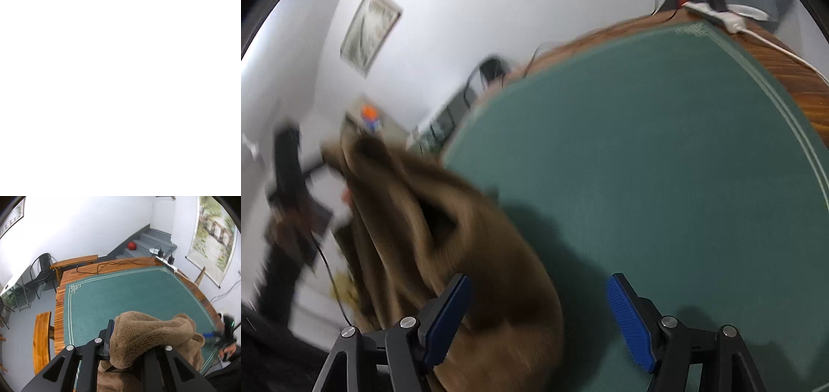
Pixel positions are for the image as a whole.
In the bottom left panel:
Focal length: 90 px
Input: What's the range from the camera to the red ball located at [132, 245]? In mm, please. Return JSON.
Output: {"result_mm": 1776}
Input: As seen in the photo, which lies farther from the camera: the white power strip located at [166, 262] or the brown fleece garment located at [144, 339]? Return JSON.
Output: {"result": "white power strip"}
Input: From the camera, how far is the green mat located at [120, 294]? In mm, please. Return JSON.
Output: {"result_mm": 462}
